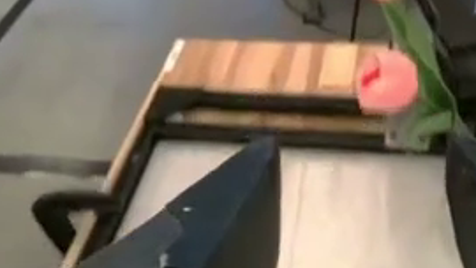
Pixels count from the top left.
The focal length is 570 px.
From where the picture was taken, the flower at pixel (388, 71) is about 30.4 cm away.
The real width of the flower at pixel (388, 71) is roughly 3.3 cm.
